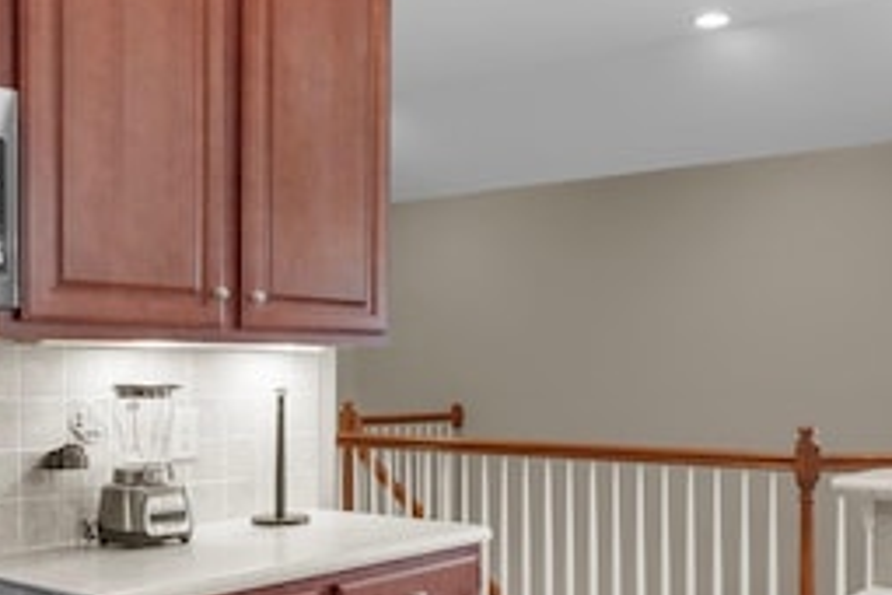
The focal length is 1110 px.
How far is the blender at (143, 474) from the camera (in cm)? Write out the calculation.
Edges: (144, 382), (143, 547)
Actual size ≈ 36.4 cm
Size in pixels = √((144 − 143)² + (547 − 382)²) = 165 px
Depth = focal length × actual size / size in pixels = 1110 × 36.4 / 165 = 244.9 cm
